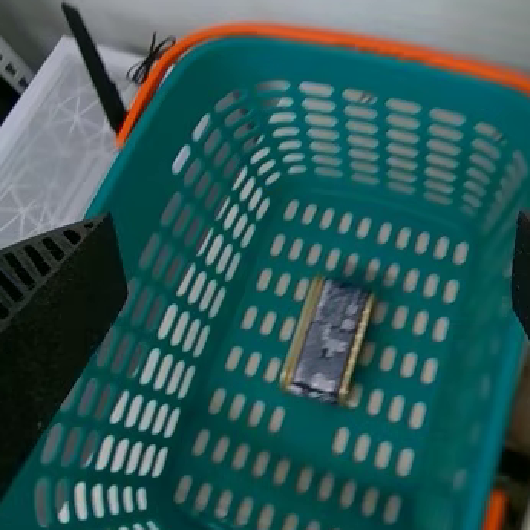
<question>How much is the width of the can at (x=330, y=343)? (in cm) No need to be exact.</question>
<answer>about 5 centimeters</answer>
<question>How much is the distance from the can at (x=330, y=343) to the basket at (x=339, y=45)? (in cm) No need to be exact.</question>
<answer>about 23 centimeters</answer>
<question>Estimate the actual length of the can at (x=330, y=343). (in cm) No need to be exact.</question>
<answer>about 9 centimeters</answer>
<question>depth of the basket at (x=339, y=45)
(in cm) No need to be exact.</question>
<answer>about 43 centimeters</answer>
